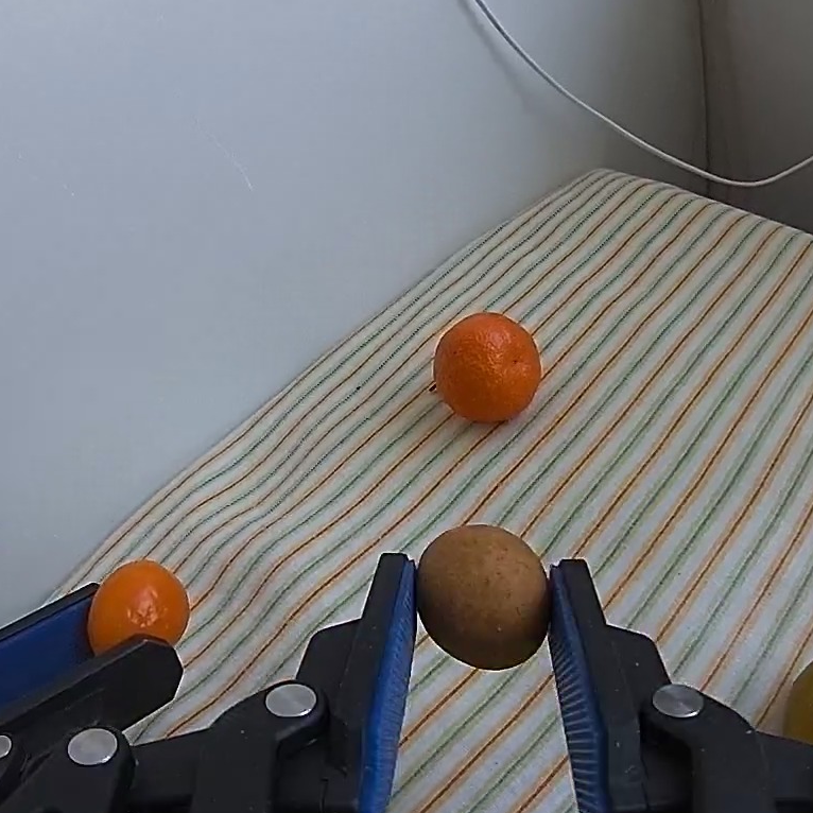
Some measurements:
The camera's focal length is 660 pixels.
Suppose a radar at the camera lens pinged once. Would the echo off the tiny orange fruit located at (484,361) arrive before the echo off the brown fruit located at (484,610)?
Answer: no
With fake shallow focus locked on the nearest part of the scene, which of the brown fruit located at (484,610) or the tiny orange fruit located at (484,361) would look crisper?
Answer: the brown fruit
